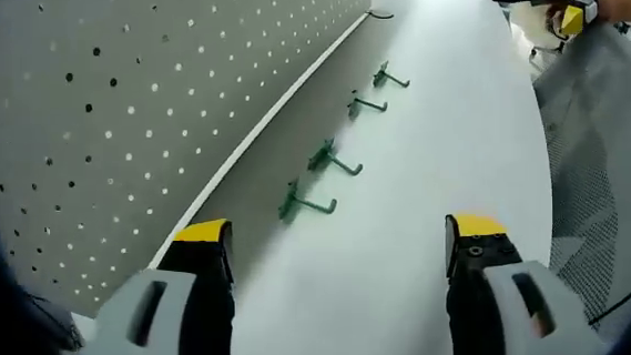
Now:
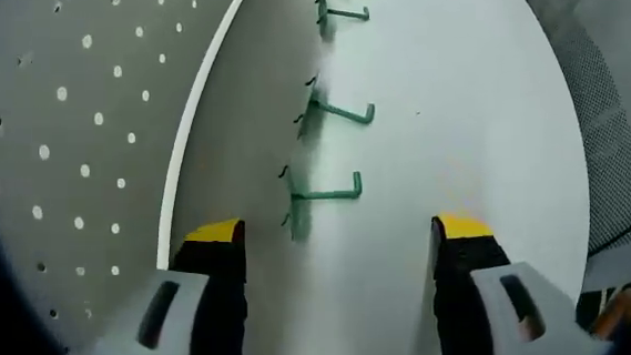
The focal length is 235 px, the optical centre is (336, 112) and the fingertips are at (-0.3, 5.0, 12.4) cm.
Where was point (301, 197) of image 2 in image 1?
[296, 200]
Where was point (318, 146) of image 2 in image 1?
[318, 179]
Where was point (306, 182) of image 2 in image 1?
[303, 194]
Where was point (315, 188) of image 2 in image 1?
[307, 198]
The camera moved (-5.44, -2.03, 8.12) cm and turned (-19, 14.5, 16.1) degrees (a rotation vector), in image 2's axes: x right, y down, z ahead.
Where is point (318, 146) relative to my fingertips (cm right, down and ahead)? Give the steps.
Match in image 1: (318, 179)
Lens distortion: small
With the camera's turn undone = (318, 179) rotated by (19, -14.5, -16.1) degrees = (267, 112)
Disparity in x = 267 - 318 = -51 px
Pixels from centre = 267 - 336 = -69 px
Depth = (focal length × move right - pixels from centre × move ahead) / disparity = (235 × (-5.44) - (-69) × 8.12) / (-51) = (-1278.4 - (-560.28)) / (-51) = -718.12 / (-51) = 14.1 cm
Right of the camera = (x - centre x) × depth / focal length = (318 - 336) × 14.1 / 235 = -1.1 cm
Down from the camera = (y - centre y) × depth / focal length = (146 - 112) × 14.1 / 235 = 2.0 cm
From the fingertips = (right, down, depth) - fingertips = (-1.1, 2.0, 14.1) - (-0.3, 5.0, 12.4) = (-0.8, -3.0, 1.7) cm
Is that point where the fingertips would close? no
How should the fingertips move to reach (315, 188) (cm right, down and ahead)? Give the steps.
Match in image 1: (307, 198)
Lens distortion: too large to triangulate
Depth ≈ 13.1 cm
Right of the camera ≈ -1.2 cm
Down from the camera ≈ 4.4 cm
From the fingertips = (right, down, depth) - fingertips = (-1.2, 4.4, 13.1) - (-0.3, 5.0, 12.4) = (-0.9, -0.6, 0.7) cm
Is that point where the fingertips would close? maybe
